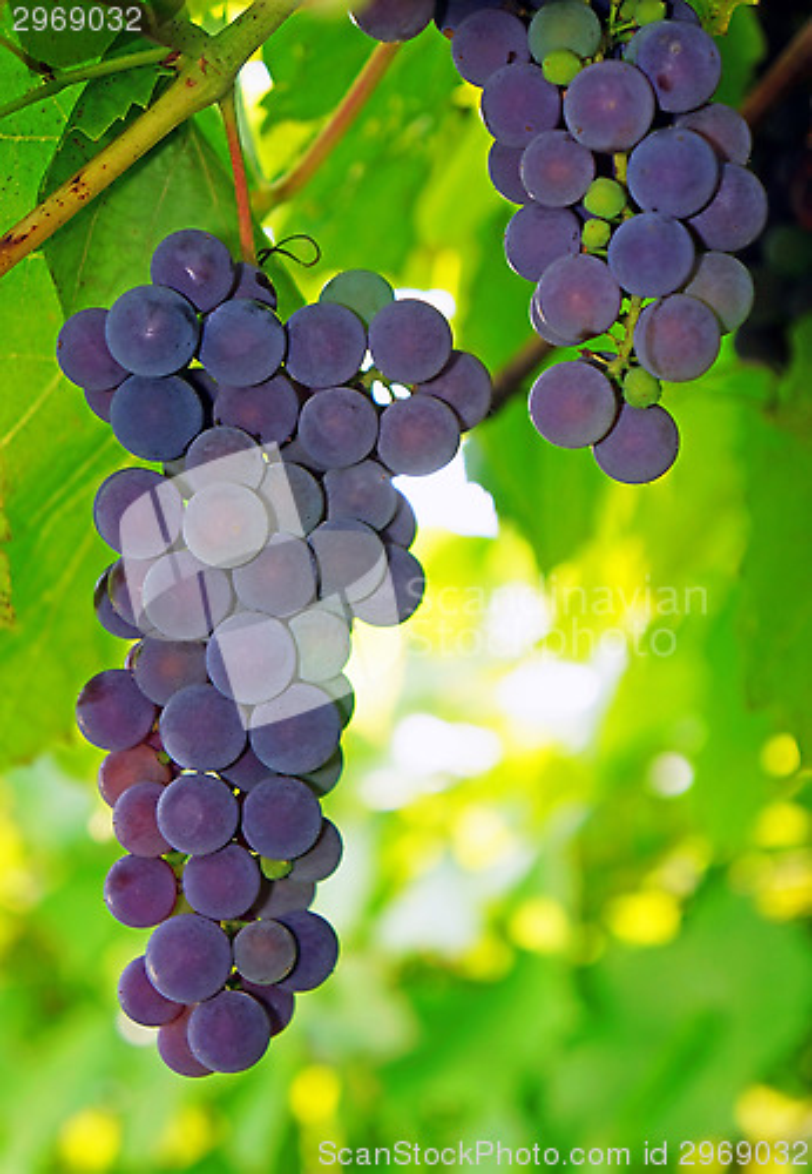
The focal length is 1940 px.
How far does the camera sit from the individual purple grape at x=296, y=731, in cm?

roughly 33.3 centimetres

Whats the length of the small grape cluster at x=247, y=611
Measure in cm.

roughly 13.8 centimetres

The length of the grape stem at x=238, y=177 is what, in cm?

roughly 3.1 centimetres

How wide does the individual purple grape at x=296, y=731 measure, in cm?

roughly 1.4 centimetres

